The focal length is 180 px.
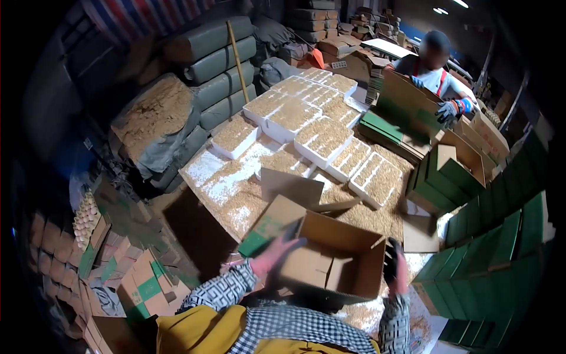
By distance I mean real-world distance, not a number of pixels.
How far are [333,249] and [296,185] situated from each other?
266 millimetres

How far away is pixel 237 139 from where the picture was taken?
897mm

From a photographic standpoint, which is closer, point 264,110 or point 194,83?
point 264,110

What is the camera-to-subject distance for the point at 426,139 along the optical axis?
0.805 metres

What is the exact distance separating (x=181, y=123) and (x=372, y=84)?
224.0 cm

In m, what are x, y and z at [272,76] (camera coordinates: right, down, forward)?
(-0.155, -1.326, 2.001)

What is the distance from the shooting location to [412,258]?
601 mm

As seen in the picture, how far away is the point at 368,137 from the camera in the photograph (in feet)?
3.008

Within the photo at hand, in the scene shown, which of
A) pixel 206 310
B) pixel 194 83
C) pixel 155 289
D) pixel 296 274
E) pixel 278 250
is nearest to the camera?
pixel 206 310

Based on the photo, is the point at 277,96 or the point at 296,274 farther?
the point at 277,96

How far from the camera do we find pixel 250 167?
89.0 cm

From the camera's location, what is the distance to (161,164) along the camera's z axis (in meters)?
1.140

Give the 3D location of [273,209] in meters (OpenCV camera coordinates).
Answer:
(-0.045, 0.107, 0.704)

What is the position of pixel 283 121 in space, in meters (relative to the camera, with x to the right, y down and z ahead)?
(-0.007, -0.291, 0.841)

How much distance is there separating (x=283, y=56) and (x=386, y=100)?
8.746 feet

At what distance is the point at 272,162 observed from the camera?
80.3 centimetres

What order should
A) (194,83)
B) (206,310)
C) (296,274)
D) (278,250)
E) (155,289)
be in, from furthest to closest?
(194,83), (155,289), (296,274), (278,250), (206,310)

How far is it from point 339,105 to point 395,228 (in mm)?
764

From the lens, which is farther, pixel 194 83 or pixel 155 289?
pixel 194 83

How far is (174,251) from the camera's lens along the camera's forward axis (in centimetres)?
104.1

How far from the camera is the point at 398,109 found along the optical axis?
2.530 feet

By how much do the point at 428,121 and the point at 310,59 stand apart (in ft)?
9.974

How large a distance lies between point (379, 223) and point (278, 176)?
1.541ft
